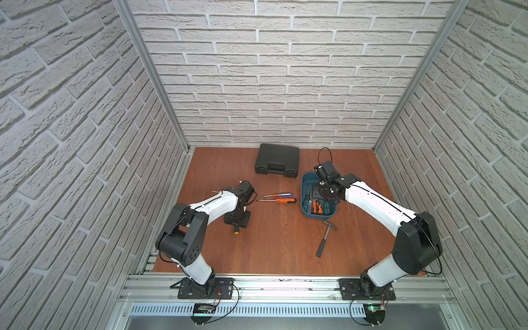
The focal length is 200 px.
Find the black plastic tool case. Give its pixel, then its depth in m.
(267, 153), 1.164 m
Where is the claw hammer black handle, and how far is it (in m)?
(319, 252), 0.844 m
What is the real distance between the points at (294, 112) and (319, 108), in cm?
13.0
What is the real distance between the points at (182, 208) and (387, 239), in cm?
85.7
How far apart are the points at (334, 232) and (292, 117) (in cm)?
63.3
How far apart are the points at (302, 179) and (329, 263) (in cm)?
39.2
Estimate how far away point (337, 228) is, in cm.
91.5
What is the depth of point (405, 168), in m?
1.007
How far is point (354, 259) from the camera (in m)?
0.833
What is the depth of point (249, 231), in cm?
90.0
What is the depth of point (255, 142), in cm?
124.4
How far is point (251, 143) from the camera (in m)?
1.253
